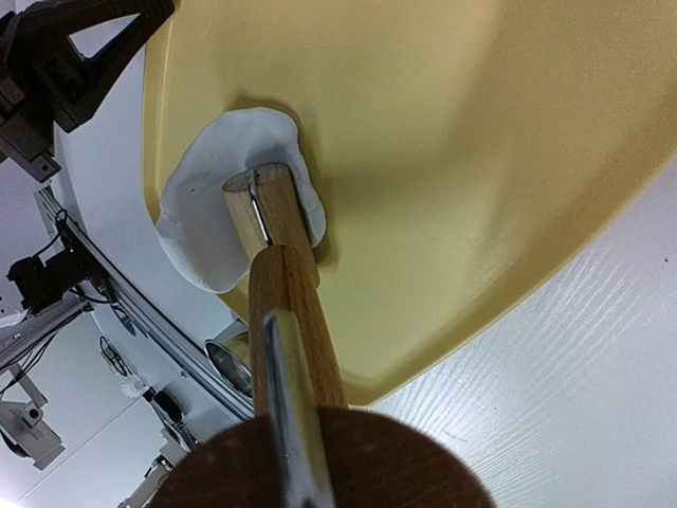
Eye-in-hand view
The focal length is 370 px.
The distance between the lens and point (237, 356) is 24 cm.
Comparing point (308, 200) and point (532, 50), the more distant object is point (308, 200).
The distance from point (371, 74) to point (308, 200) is 6 cm.
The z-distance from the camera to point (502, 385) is 15 cm.
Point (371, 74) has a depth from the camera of 12 cm.
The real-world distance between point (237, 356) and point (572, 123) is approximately 24 cm.
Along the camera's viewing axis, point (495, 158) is 11 cm out.
